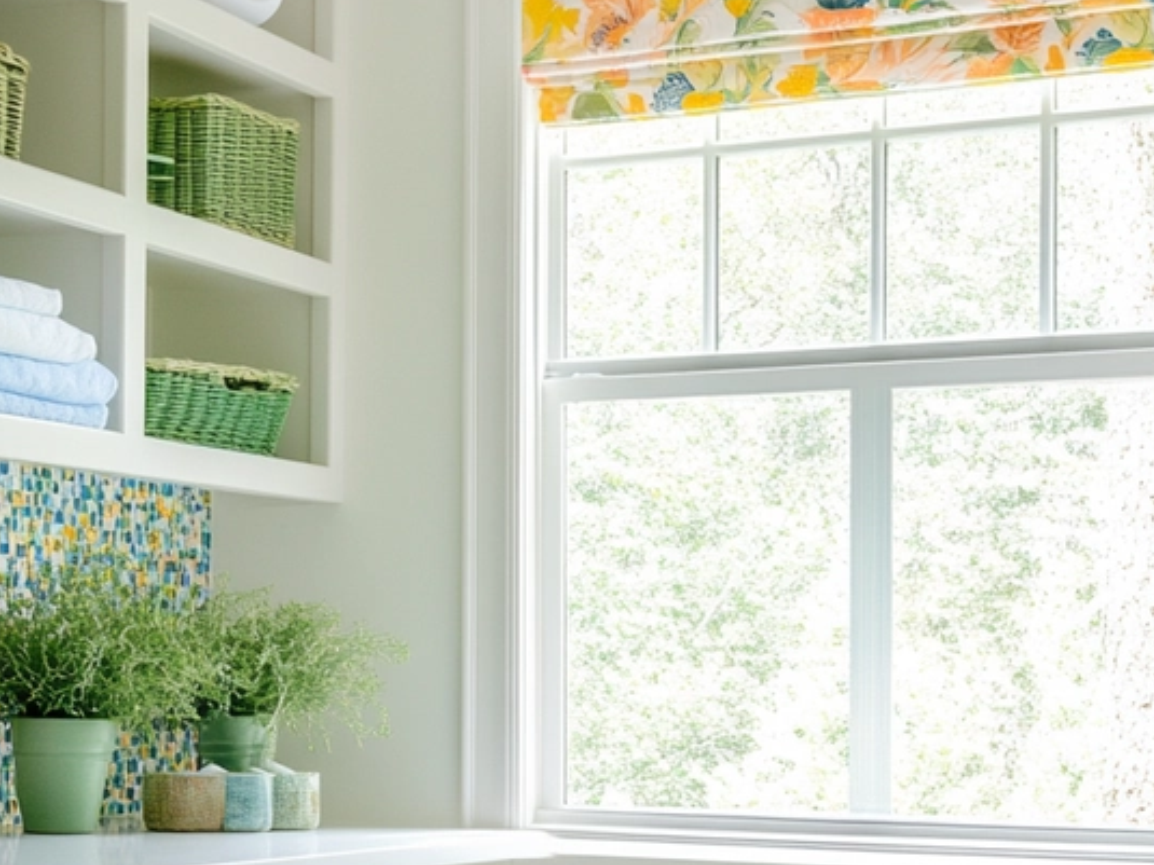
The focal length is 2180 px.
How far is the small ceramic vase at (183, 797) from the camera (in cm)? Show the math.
Endpoints: (142, 800), (225, 800)
True size ≈ 12.0 cm
Apparent size = 225 - 142 = 83 px
Distance = focal length · true size / apparent size = 2180 · 12.0 / 83 = 315.2 cm
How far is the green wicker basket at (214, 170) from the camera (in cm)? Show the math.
Endpoints: (147, 166), (298, 166)
True size ≈ 23.3 cm
Apparent size = 298 - 147 = 151 px
Distance = focal length · true size / apparent size = 2180 · 23.3 / 151 = 336.4 cm
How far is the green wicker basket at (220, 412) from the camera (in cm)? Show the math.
Endpoints: (145, 394), (287, 415)
True size ≈ 22.1 cm
Apparent size = √((287 - 145)² + (415 - 394)²) = 144 px
Distance = focal length · true size / apparent size = 2180 · 22.1 / 144 = 334.6 cm
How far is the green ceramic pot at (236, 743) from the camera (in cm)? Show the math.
Endpoints: (196, 743), (276, 743)
True size ≈ 12.0 cm
Apparent size = 276 - 196 = 80 px
Distance = focal length · true size / apparent size = 2180 · 12.0 / 80 = 327.0 cm
